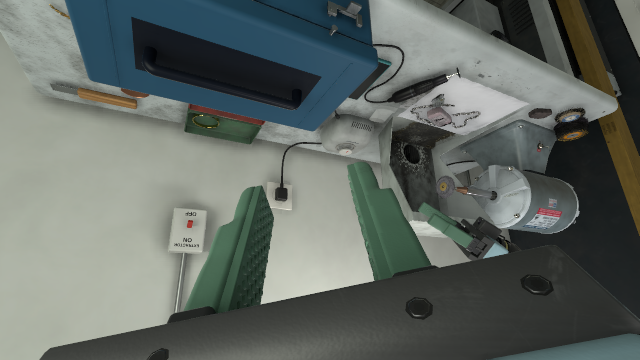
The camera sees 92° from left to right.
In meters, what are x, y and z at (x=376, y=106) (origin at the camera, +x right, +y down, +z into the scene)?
(0.147, -0.191, 0.813)

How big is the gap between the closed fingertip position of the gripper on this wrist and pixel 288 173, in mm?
868

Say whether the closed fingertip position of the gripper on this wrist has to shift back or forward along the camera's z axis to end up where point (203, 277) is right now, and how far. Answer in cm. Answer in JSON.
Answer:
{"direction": "back", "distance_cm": 5.5}

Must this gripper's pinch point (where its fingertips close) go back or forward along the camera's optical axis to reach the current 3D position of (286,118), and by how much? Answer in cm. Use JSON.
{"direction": "forward", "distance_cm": 43.0}

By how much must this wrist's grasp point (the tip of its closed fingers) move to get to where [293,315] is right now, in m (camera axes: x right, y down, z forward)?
(0.000, 0.021, -0.091)

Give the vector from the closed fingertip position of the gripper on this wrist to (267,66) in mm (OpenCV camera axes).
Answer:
(-70, -168, 295)

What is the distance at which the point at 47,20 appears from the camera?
547 mm

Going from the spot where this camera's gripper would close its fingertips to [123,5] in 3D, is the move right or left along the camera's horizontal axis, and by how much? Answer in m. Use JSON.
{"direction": "left", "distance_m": 0.215}

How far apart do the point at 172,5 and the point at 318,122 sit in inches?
12.11

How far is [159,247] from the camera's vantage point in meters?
0.785

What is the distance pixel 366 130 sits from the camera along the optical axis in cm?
85.7

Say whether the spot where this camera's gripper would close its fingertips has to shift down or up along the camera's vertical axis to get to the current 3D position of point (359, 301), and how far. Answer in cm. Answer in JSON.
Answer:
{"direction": "down", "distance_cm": 1.8}

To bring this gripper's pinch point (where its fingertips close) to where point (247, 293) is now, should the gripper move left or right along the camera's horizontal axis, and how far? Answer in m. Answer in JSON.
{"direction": "left", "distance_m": 0.018}

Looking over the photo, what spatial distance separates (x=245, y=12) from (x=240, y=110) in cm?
20.7

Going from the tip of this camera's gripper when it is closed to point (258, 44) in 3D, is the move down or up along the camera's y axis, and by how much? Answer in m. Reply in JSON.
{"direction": "up", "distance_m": 0.183}

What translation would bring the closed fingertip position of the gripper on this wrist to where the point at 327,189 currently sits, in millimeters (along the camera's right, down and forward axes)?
(31, 26, 910)

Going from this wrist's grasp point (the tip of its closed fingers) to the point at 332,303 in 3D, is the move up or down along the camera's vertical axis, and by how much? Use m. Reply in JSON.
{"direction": "down", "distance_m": 0.018}

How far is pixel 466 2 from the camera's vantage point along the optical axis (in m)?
1.437

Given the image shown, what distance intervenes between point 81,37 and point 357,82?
0.371 meters

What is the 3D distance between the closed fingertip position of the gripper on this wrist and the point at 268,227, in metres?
0.027
